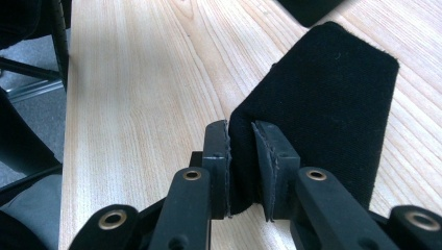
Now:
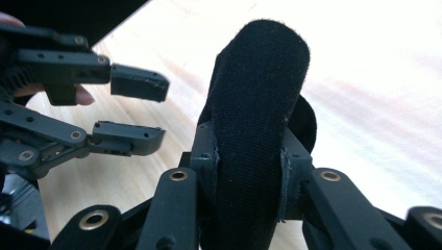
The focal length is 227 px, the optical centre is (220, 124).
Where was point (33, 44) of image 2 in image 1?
out of view
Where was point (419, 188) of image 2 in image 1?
out of view
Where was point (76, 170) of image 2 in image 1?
[115, 68]
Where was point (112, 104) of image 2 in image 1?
[173, 22]
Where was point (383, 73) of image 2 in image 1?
out of view
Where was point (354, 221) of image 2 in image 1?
on the gripper
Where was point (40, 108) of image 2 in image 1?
[93, 1]
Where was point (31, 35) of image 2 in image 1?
moved
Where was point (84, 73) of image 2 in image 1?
moved
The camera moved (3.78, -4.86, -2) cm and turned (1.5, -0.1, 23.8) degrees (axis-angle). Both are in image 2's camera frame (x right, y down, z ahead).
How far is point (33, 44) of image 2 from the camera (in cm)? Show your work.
Same point in image 1: out of view, so can't triangulate
Estimated depth: about 14.8 cm
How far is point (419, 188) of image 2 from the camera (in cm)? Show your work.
Same point in image 1: out of view, so can't triangulate
Estimated depth: about 13.0 cm
